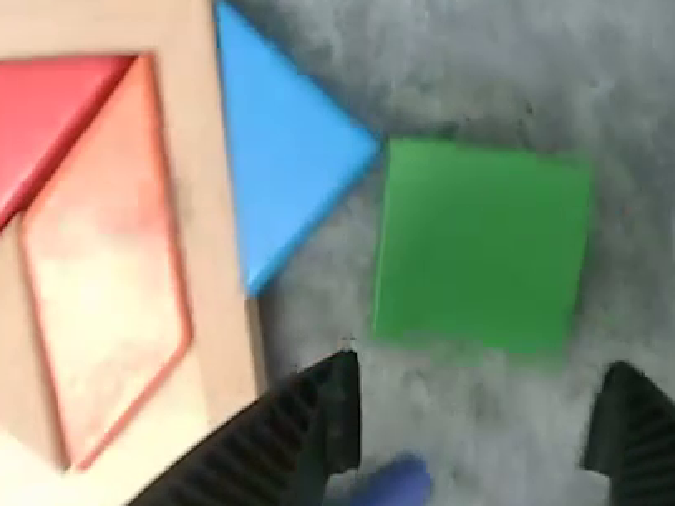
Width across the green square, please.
3.5 cm
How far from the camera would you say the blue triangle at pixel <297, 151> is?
12.3 cm
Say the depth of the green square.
12.8 cm
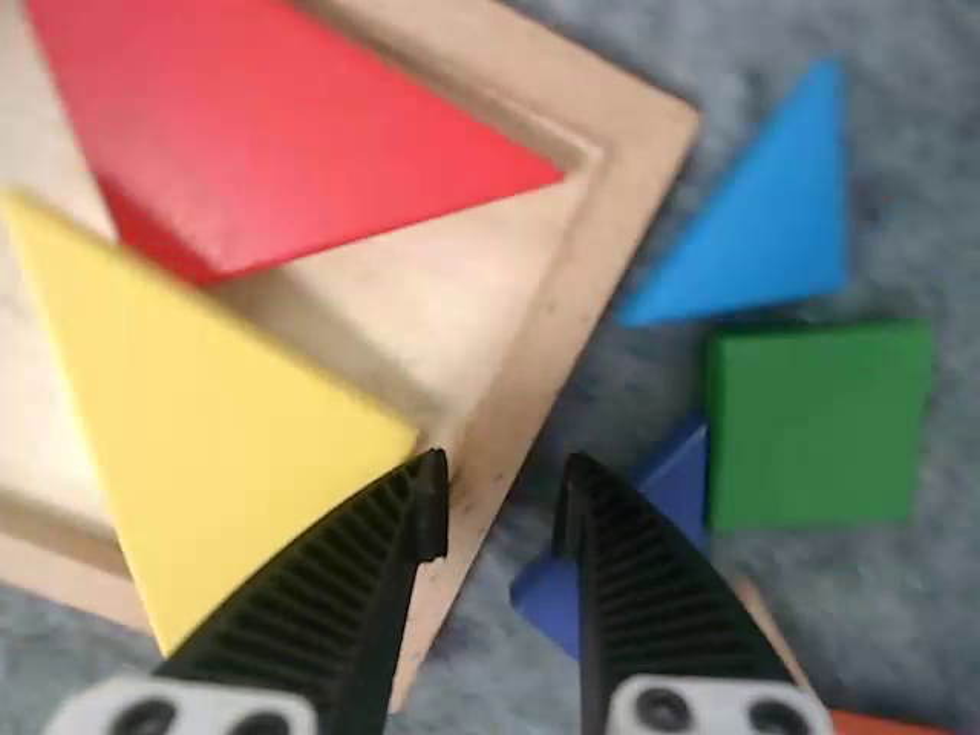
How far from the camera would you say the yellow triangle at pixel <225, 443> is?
11.4 cm
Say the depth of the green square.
11.4 cm
